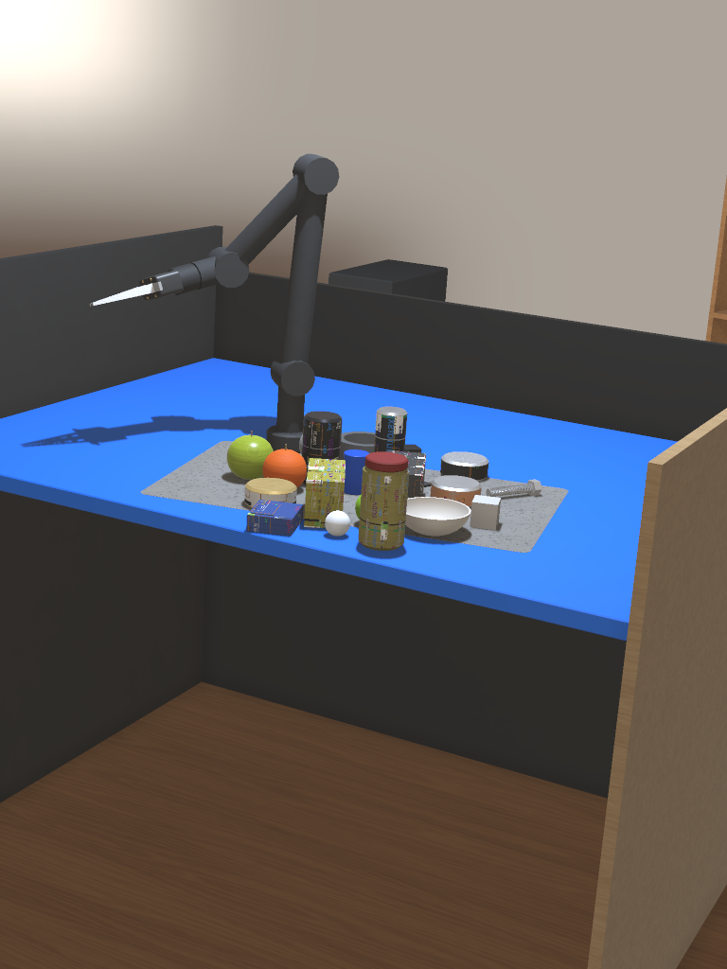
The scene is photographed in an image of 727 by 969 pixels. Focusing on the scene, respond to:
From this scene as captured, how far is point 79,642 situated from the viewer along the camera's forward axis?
3.38m

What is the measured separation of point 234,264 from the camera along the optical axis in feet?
9.32

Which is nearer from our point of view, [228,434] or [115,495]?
[115,495]

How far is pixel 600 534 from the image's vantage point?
2.55 metres

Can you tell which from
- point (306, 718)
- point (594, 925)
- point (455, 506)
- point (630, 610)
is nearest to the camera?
point (630, 610)

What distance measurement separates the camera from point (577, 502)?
2714mm

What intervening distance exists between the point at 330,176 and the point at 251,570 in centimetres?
123.1

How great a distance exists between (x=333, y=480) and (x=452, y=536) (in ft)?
0.69

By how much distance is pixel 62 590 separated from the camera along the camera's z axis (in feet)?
10.78

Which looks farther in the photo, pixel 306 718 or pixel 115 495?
pixel 306 718

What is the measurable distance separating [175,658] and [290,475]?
1234 mm

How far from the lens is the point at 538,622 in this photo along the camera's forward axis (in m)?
3.40

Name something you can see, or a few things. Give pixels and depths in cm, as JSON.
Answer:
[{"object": "ball", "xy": [337, 523], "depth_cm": 243.2}, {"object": "cylinder", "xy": [354, 470], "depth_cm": 265.5}]

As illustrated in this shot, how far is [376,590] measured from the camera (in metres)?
3.58

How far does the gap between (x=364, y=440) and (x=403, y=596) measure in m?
0.75

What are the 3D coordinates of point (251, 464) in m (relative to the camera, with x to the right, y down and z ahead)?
(-0.191, -0.035, 2.675)

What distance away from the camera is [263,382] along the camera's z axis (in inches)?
135.00

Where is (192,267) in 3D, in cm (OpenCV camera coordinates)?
(-30.6, -39.0, 281.6)
